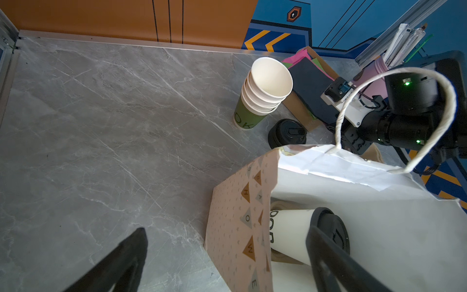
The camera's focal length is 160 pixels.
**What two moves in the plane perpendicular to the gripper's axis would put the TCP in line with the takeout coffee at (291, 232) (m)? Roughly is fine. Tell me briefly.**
Move 0.10 m to the right and 0.15 m down.

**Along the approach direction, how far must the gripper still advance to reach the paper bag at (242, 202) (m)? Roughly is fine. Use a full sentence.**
The along-axis distance from the fingertips to the paper bag at (242, 202) works out to 0.06 m.

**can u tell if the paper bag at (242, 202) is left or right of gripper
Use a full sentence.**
In the photo, the paper bag at (242, 202) is found to the right of the gripper.

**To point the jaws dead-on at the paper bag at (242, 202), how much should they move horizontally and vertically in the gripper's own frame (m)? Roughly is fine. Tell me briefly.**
You'd move 0.02 m to the right and 0.04 m down.

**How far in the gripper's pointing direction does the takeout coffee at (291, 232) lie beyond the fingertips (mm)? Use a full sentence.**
The forward offset of the takeout coffee at (291, 232) from the gripper's fingertips along the gripper's axis is 112 mm.

